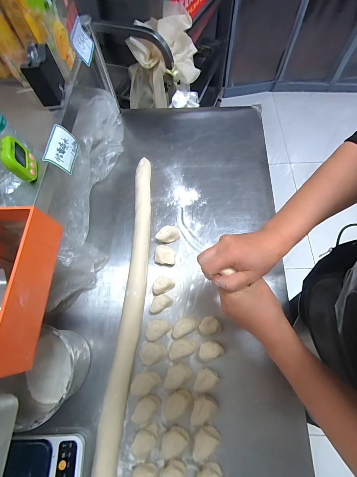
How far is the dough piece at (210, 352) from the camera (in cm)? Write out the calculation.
Opposite edges: (198, 352), (223, 351)
Actual span ≈ 5.5 cm
Span in pixels = √((223 − 198)² + (352 − 351)²) = 25 px
Focal length ≈ 220 px
Distance from the camera = focal length × actual span / span in pixels = 220 × 5.5 / 25 = 48.4 cm
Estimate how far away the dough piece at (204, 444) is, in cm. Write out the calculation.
Opposite edges: (216, 429), (193, 459)
Actual span ≈ 7.3 cm
Span in pixels = √((216 − 193)² + (459 − 429)²) = 38 px
Distance from the camera = focal length × actual span / span in pixels = 220 × 7.3 / 38 = 42.3 cm
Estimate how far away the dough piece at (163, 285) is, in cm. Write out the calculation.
Opposite edges: (152, 285), (174, 285)
Actual span ≈ 5.4 cm
Span in pixels = 174 − 152 = 22 px
Distance from the camera = focal length × actual span / span in pixels = 220 × 5.4 / 22 = 54.0 cm
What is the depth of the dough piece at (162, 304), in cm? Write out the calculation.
Opposite edges: (149, 311), (172, 298)
Actual span ≈ 6.2 cm
Span in pixels = √((172 − 149)² + (311 − 298)²) = 26 px
Distance from the camera = focal length × actual span / span in pixels = 220 × 6.2 / 26 = 52.5 cm
